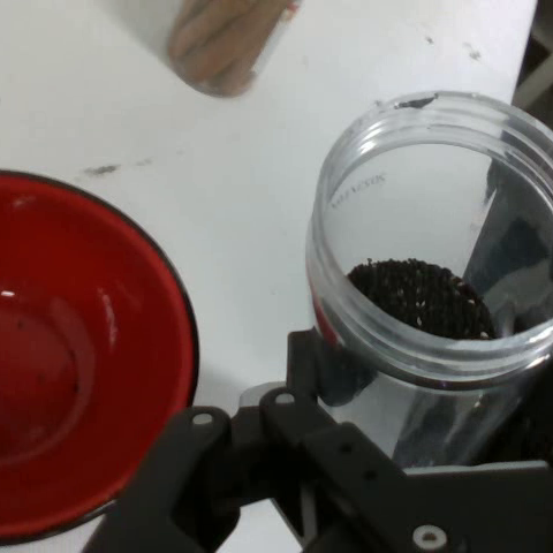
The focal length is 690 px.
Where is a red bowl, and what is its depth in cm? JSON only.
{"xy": [68, 336], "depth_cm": 33.8}
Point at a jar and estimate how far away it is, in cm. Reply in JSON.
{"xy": [221, 39], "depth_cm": 40.9}
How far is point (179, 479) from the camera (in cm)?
11.8
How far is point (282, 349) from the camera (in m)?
0.397
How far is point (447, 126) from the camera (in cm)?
18.9
